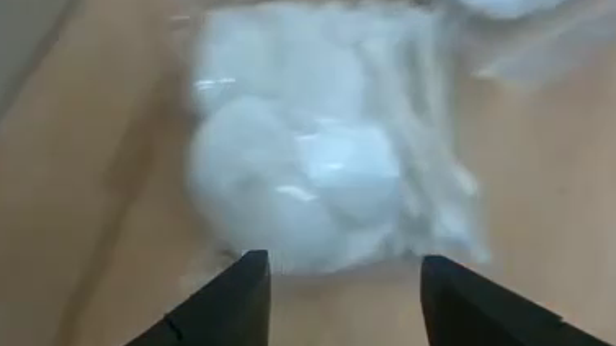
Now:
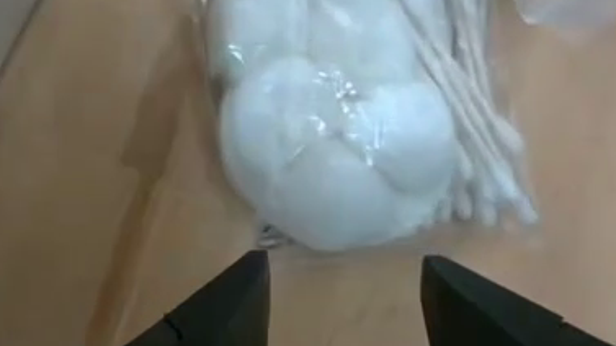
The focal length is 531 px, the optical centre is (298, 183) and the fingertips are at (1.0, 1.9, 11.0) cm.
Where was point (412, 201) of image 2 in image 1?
[361, 233]
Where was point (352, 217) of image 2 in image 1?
[305, 245]
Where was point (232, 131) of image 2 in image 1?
[198, 160]
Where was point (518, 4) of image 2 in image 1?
[476, 59]
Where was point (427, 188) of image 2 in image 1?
[375, 222]
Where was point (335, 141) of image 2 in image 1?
[292, 174]
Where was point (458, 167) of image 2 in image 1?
[405, 204]
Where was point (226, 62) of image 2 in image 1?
[198, 100]
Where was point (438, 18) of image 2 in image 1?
[397, 70]
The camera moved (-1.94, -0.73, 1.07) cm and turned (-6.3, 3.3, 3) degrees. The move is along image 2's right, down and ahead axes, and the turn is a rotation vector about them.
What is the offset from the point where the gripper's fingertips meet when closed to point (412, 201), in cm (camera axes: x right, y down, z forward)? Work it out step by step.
In image 1: (361, 233)
Lens distortion: small
Without the rotation = (361, 233) rotated by (6.3, -3.3, -3) degrees = (331, 172)
Parallax in x = 331 − 412 = -81 px
Pixels from centre = 331 − 298 = 33 px
Depth = (focal length × move right − pixels from centre × move ahead) ÷ parallax = (531 × (-1.94) − 33 × 1.07) ÷ (-81) = (-1030.14 − 35.31) ÷ (-81) = -1065.45 ÷ (-81) = 13.2 cm
Right of the camera = (x − centre x) × depth ÷ focal length = (412 − 298) × 13.2 ÷ 531 = 2.8 cm
Down from the camera = (y − centre y) × depth ÷ focal length = (201 − 183) × 13.2 ÷ 531 = 0.4 cm
Offset = (right, down, depth) − fingertips = (2.8, 0.4, 13.2) − (1.0, 1.9, 11.0) = (1.8, -1.5, 2.2) cm
Between the fingers? no
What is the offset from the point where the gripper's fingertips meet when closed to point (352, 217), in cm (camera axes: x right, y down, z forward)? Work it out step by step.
In image 1: (305, 245)
Lens distortion: small
Without the rotation = (305, 245) rotated by (6.3, -3.3, -3) degrees = (276, 187)
Parallax in x = 276 − 352 = -76 px
Pixels from centre = 276 − 298 = -22 px
Depth = (focal length × move right − pixels from centre × move ahead) ÷ parallax = (531 × (-1.94) − (-22) × 1.07) ÷ (-76) = (-1030.14 − (-23.54)) ÷ (-76) = -1006.6 ÷ (-76) = 13.2 cm
Right of the camera = (x − centre x) × depth ÷ focal length = (352 − 298) × 13.2 ÷ 531 = 1.3 cm
Down from the camera = (y − centre y) × depth ÷ focal length = (217 − 183) × 13.2 ÷ 531 = 0.8 cm
Offset = (right, down, depth) − fingertips = (1.3, 0.8, 13.2) − (1.0, 1.9, 11.0) = (0.3, -1.1, 2.2) cm
Between the fingers? no
